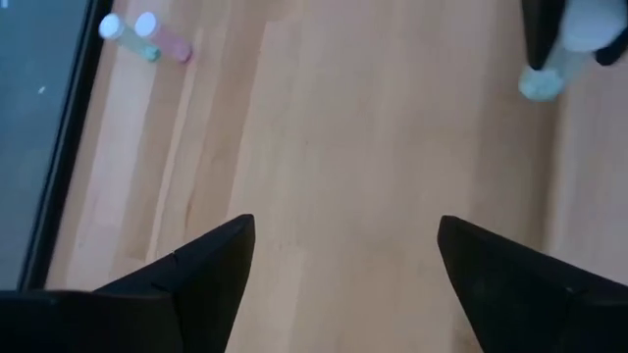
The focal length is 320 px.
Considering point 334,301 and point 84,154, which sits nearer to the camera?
point 334,301

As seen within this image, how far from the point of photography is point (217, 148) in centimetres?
36.0

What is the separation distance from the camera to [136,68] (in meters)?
0.410

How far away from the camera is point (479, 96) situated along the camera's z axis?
0.943 ft

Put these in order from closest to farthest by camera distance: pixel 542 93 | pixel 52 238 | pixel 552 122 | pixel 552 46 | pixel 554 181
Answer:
pixel 552 46
pixel 542 93
pixel 554 181
pixel 552 122
pixel 52 238

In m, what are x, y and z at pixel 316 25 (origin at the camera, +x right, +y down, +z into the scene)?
(0.000, -0.167, 0.344)

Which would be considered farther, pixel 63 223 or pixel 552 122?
pixel 63 223

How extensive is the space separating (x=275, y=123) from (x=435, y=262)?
0.211 m

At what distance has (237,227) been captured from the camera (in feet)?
0.312

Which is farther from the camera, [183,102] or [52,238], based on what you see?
[52,238]

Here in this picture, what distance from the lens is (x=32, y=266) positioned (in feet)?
1.298

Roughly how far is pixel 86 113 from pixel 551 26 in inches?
19.86

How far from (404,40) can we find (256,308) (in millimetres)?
307

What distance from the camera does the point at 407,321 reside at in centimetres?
28.0

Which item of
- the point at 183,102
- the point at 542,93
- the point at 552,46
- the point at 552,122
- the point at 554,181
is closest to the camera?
the point at 552,46

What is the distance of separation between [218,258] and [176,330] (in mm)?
20

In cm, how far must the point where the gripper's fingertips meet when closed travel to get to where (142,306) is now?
6.9

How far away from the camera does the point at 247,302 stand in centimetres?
32.5

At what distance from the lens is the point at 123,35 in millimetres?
351

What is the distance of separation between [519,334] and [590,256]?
20.1cm

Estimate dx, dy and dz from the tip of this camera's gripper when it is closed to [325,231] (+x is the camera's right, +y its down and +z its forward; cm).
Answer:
(-0.2, 3.2, 20.2)

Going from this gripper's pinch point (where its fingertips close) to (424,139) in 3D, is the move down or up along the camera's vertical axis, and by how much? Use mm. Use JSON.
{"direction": "up", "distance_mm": 57}

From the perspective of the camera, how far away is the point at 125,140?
0.400m

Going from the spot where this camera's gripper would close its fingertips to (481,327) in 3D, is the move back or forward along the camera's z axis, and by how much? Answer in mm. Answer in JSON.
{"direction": "back", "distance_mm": 26}

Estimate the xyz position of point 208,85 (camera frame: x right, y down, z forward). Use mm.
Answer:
(-128, -111, 374)

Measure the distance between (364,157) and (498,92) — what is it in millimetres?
133

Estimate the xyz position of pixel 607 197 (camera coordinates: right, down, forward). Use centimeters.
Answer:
(19.8, 1.2, 21.3)
